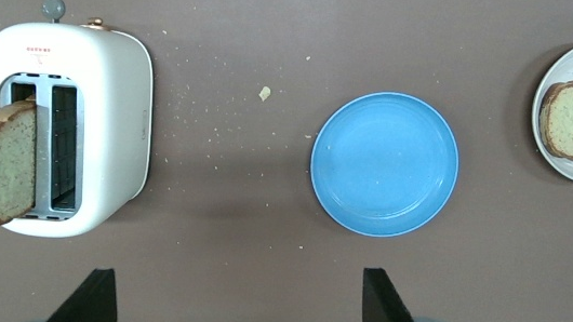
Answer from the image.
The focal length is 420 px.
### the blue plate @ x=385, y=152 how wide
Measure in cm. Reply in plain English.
Edge to edge, the blue plate @ x=385, y=152 spans 19.9 centimetres.

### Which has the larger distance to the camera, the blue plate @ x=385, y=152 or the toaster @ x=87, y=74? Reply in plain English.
Looking at the blue plate @ x=385, y=152 and the toaster @ x=87, y=74, the one further back is the blue plate.

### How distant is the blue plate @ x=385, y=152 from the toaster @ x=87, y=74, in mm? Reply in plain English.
Taking depth into account, the toaster @ x=87, y=74 and the blue plate @ x=385, y=152 are 389 millimetres apart.

